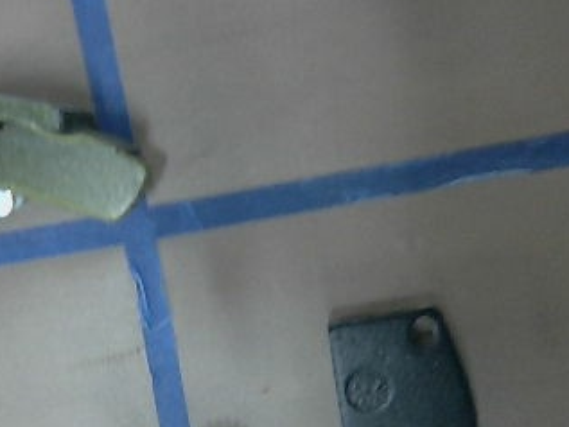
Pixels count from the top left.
[request] Looking at this photo, what's the depth of point (453,336), in centimetres? Round it.
[reply] 26 cm
[request] Give me the depth of point (146,418). Report lengths in centimetres. Round it.
[reply] 26 cm
[request] Distance of point (422,151) relative to point (146,418), in centimetres? Round it.
[reply] 12 cm
[request] From the camera, how far is point (422,151), in centimetres? Round it.
[reply] 25 cm
[request] What's the depth to point (151,386), in centimetres? Round it.
[reply] 26 cm
[request] depth from camera for point (446,183)
Report lengths in centimetres. Round it.
[reply] 25 cm
